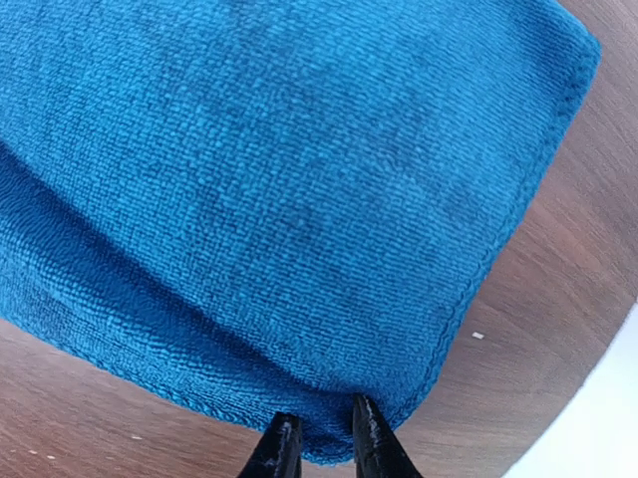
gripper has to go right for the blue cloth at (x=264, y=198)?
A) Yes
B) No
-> B)
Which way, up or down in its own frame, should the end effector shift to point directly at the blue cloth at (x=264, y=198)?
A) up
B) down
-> A)
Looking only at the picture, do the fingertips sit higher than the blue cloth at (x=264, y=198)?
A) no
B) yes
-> A)
